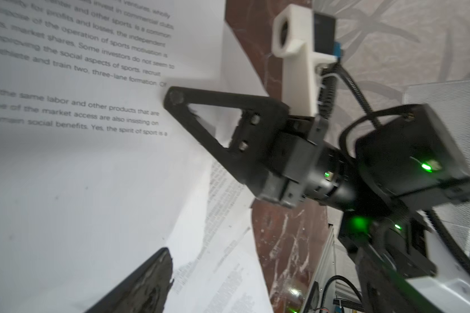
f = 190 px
Input: Which side of the fingers is the sheet located at <99, 169> on, and how far over? I need it in centimetres. A rough figure will do.
Output: From here, 11 cm to the left.
Input: Advance the TCP 10 cm along its approach direction: would it remain short of the sheet located at <99, 169>?
Output: no
